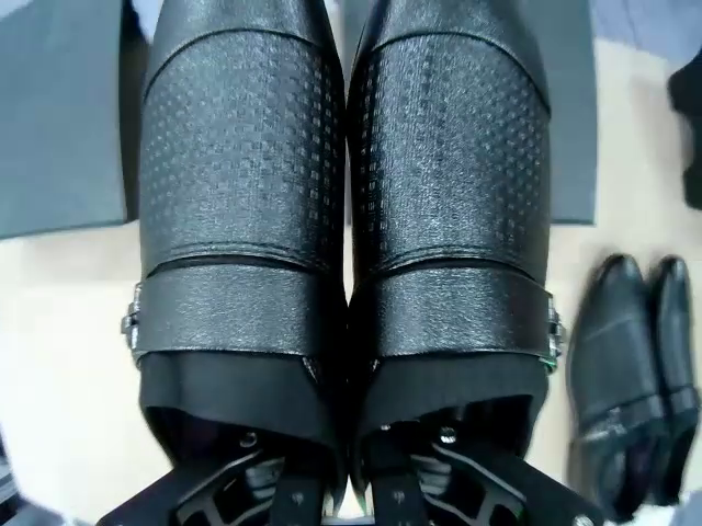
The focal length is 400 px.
> What distance is there between point x=305, y=319 and point x=451, y=411 (centimetres)? No need to be exact.
About 5 centimetres
> Tell me which of point x=305, y=319 and point x=46, y=304 sits nearer to the lens.
Point x=305, y=319
> For this image, determine the depth of point x=451, y=411. Answer in centimetres. No need to be exact.
About 10 centimetres
